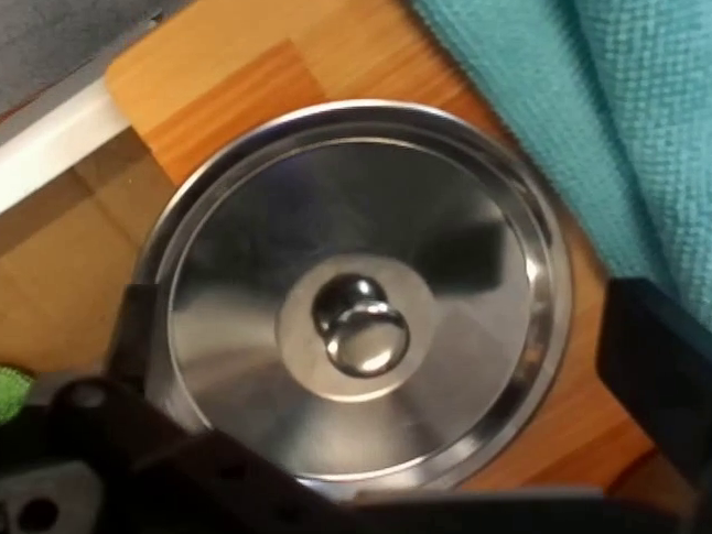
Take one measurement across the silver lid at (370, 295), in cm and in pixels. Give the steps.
True size ≈ 9.3 cm
Edge pixels: (173, 200), (549, 382)
Size in the image = sqrt((549 - 173)^2 + (382 - 200)^2) = 418 px
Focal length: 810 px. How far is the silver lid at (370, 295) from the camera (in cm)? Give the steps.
Depth = focal length * true size / size in the image = 810 * 9.3 / 418 = 18.0 cm
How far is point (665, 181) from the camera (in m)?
0.16
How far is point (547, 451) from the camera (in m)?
0.20
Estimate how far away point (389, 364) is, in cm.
17.5
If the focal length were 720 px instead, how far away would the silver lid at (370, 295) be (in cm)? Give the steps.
Depth = focal length * true size / size in the image = 720 * 9.3 / 418 = 16.0 cm
